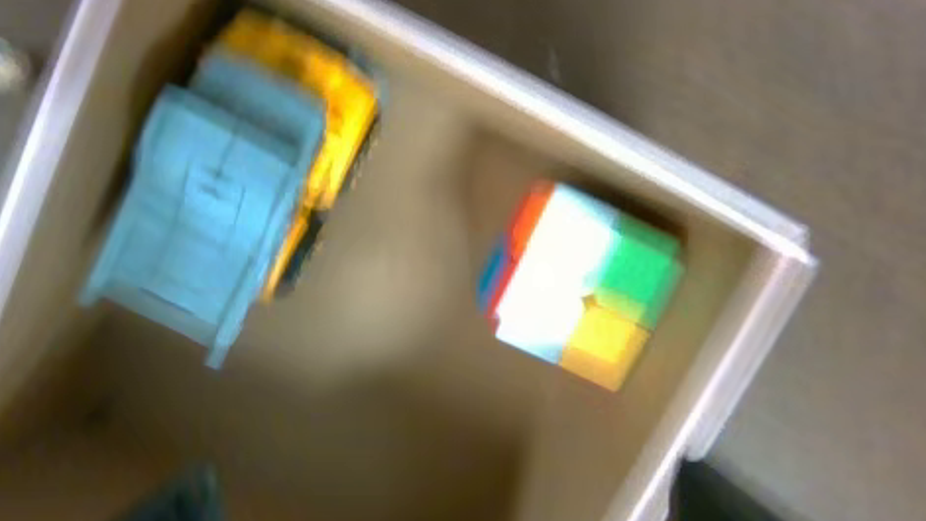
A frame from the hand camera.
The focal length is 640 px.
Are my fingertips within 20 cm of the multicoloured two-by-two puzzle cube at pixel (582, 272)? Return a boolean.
True

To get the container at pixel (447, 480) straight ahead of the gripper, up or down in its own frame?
Down.

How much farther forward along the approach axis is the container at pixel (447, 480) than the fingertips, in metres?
Approximately 0.130 m.

